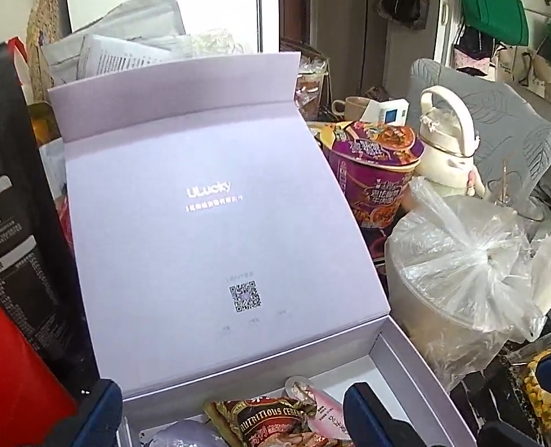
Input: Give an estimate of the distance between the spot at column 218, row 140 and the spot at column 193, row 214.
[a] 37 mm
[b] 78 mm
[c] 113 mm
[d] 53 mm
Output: b
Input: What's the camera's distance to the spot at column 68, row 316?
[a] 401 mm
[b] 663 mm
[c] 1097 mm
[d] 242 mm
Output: d
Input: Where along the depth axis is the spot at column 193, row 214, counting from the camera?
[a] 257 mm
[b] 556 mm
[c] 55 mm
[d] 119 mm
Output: a
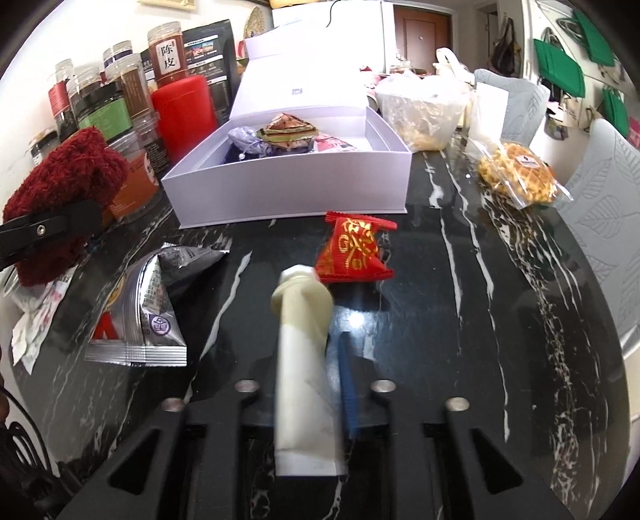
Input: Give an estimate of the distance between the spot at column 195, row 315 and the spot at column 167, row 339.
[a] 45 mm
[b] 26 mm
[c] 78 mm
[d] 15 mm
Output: a
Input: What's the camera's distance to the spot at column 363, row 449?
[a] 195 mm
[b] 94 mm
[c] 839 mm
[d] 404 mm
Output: b
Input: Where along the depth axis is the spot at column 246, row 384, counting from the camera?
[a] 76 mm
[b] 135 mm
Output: a
